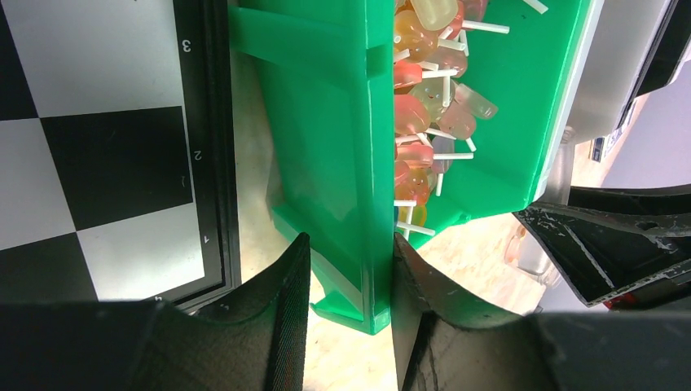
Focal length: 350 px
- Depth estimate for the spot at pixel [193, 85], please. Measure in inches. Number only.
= 4.3
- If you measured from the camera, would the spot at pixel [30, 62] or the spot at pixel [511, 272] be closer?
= spot at pixel [30, 62]
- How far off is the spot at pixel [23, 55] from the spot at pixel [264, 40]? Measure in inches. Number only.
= 2.3
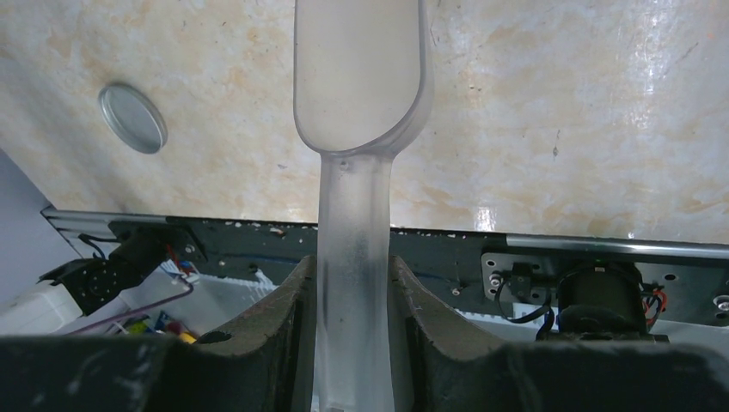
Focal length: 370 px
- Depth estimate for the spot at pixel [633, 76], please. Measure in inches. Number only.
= 9.3
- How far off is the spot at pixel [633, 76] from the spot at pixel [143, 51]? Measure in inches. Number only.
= 16.6
